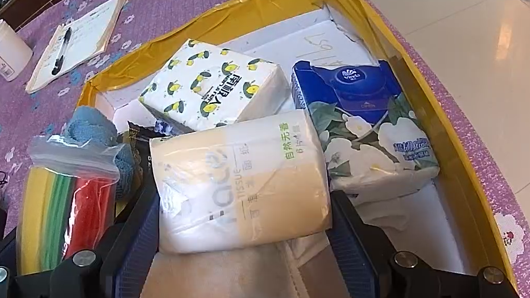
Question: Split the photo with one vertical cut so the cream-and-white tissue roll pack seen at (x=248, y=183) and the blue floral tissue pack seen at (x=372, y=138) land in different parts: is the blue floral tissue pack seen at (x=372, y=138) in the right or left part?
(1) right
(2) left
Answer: (1)

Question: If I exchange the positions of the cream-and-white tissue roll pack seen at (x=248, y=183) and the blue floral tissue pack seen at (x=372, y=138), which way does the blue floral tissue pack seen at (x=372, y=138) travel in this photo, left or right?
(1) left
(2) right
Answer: (1)

